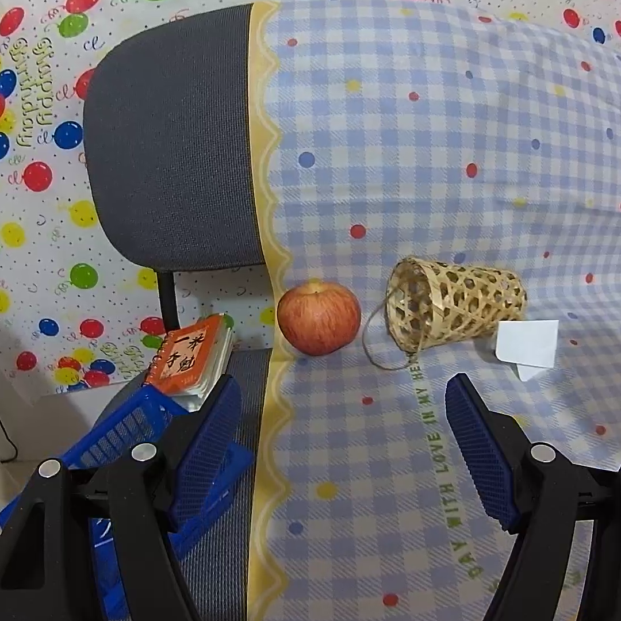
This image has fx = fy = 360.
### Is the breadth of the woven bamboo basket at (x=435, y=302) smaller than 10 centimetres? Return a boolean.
true

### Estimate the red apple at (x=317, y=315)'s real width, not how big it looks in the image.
around 7.8 centimetres

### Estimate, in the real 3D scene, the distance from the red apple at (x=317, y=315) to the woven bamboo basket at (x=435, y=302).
around 10.7 centimetres

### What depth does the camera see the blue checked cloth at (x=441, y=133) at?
around 29.6 centimetres

